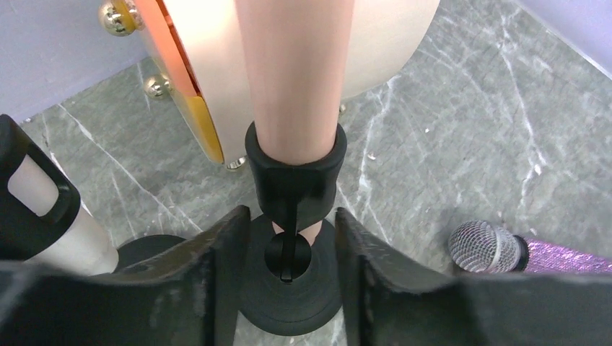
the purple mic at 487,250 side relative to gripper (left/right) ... Right
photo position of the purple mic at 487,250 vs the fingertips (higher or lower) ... Lower
